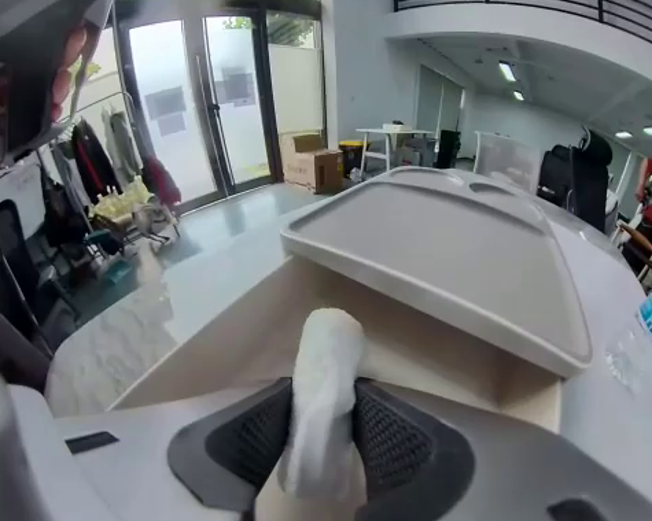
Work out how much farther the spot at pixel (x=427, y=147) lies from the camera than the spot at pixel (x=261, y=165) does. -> 0.90 m
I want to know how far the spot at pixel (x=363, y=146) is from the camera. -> 2.66 m
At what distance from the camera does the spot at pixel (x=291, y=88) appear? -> 2.30 m
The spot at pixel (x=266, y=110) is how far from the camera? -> 2.23 m
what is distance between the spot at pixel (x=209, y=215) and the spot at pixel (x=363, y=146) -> 2.20 m
